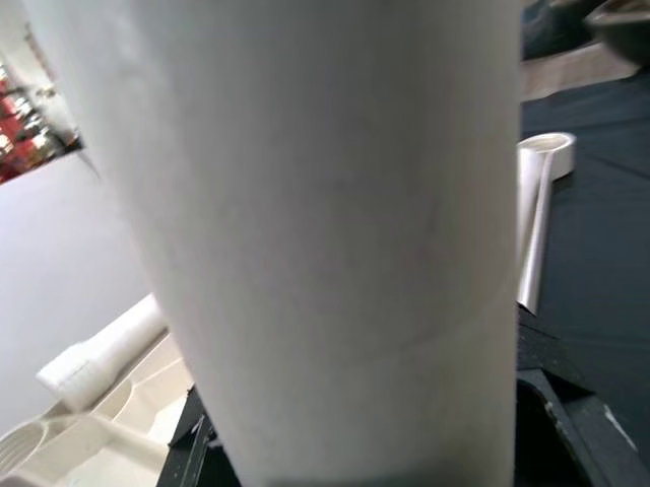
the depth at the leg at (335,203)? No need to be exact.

~5 centimetres

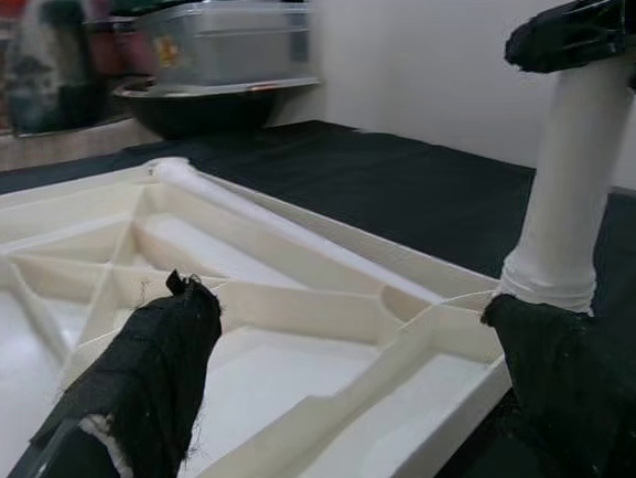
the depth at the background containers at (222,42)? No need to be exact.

~82 centimetres

